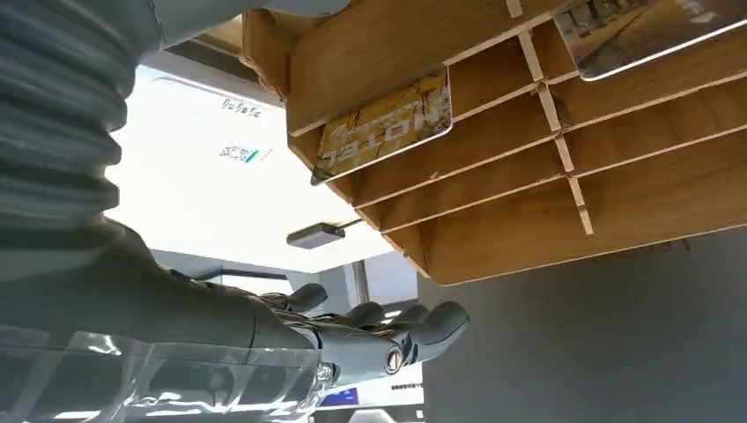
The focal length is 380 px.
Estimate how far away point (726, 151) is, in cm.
19.6
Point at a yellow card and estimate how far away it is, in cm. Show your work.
Pixel: (387, 132)
Edges: (318, 156), (450, 98)
Apparent size = sqrt((450 - 318)**2 + (156 - 98)**2) = 144 px
True size ~ 5.4 cm
Depth = focal length * true size / apparent size = 380 * 5.4 / 144 = 14.2 cm
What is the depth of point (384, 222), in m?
0.22
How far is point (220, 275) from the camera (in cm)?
342.1
